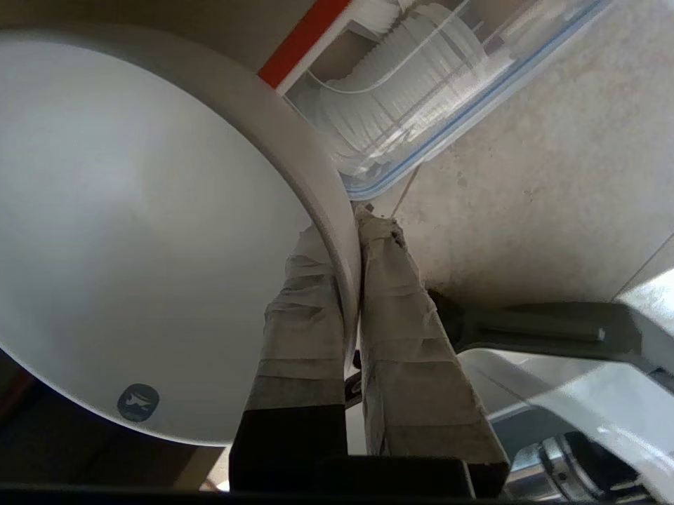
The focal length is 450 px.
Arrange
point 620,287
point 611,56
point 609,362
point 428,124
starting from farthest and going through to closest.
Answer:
point 620,287
point 611,56
point 609,362
point 428,124

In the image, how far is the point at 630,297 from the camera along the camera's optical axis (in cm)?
66.4

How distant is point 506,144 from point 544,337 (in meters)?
0.278

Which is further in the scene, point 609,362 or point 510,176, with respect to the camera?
point 510,176

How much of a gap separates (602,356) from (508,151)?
29.6cm

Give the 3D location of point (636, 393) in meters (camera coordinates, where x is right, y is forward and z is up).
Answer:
(0.304, 0.479, -0.145)

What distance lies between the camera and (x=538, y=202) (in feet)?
2.139

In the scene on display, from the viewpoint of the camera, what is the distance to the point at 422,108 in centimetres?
35.7

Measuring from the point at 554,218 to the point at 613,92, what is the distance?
0.172 m

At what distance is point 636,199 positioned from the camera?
0.613 meters

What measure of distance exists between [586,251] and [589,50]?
0.264m

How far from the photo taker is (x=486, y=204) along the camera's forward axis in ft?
2.218

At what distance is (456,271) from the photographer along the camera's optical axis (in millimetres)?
732

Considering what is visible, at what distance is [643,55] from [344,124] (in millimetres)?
409

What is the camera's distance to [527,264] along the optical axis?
2.269ft

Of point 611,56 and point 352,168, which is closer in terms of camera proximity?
point 352,168

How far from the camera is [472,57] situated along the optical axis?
13.27 inches

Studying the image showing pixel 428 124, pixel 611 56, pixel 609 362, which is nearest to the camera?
pixel 428 124

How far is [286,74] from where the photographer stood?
0.174 meters

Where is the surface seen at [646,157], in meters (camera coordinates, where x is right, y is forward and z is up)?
(0.387, 0.591, 0.119)

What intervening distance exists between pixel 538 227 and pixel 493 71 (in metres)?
0.391

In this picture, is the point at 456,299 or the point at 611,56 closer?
the point at 611,56

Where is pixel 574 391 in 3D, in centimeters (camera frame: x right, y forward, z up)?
(24.6, 48.5, -14.4)
